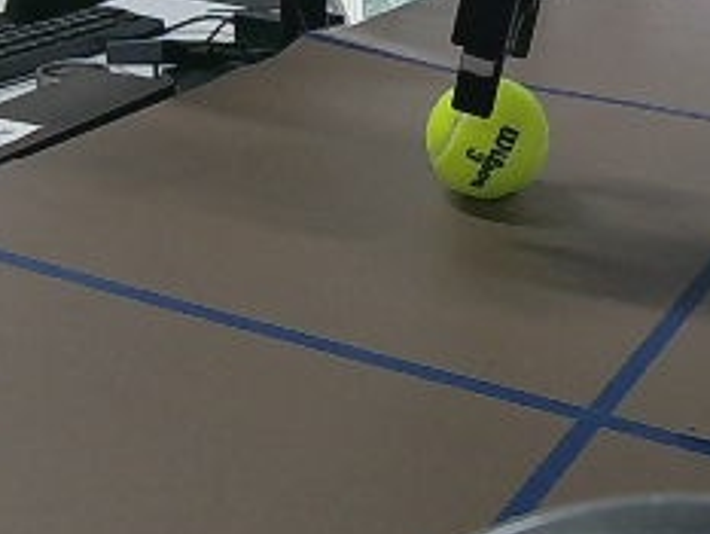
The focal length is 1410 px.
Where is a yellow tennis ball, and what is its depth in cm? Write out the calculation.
Location: (492, 157)
Endpoints: (428, 138), (546, 138)
Apparent size = 546 − 428 = 118 px
Actual size ≈ 6.5 cm
Distance from the camera = focal length × actual size / apparent size = 1410 × 6.5 / 118 = 77.7 cm
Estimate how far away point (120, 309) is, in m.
0.64
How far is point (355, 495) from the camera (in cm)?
51.1
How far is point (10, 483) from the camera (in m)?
0.51
